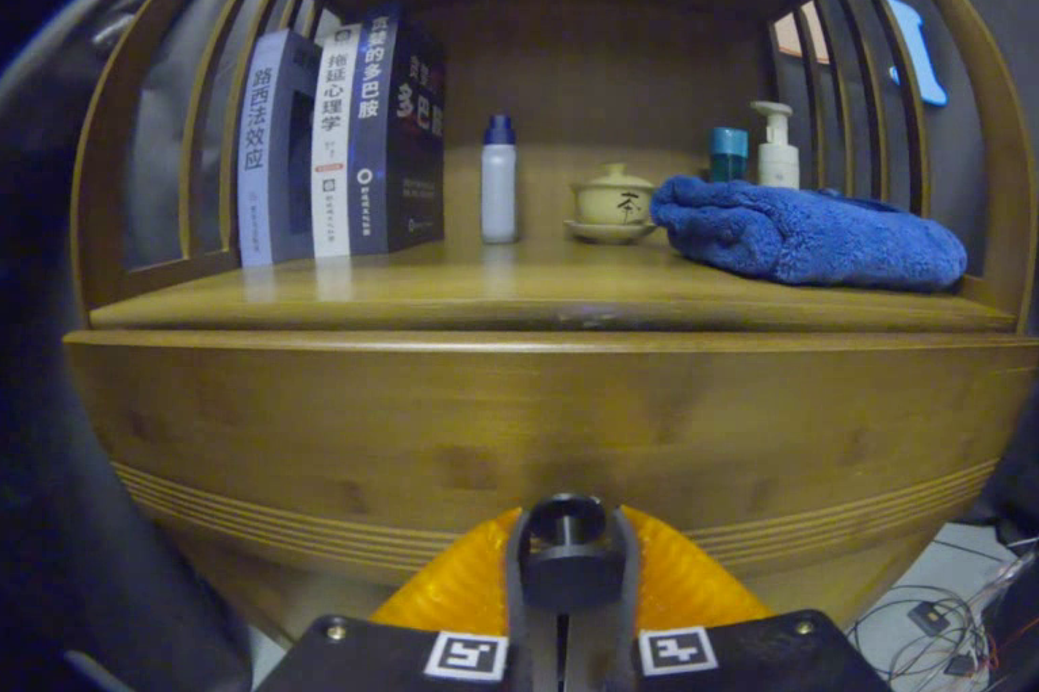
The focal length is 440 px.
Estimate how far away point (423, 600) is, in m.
0.088
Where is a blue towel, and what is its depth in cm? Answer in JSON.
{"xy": [775, 234], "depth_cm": 18.6}
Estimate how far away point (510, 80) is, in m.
0.408
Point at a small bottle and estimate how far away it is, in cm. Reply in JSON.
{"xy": [499, 224], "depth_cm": 37.3}
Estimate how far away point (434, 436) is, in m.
0.147
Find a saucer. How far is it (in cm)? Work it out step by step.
Pixel: (589, 230)
Edge pixels: (570, 231), (647, 233)
Size in the image = sqrt((647 - 570)**2 + (233 - 231)**2) = 77 px
Actual size ~ 6.8 cm
Distance from the camera = focal length * actual size / size in the image = 440 * 6.8 / 77 = 38.9 cm
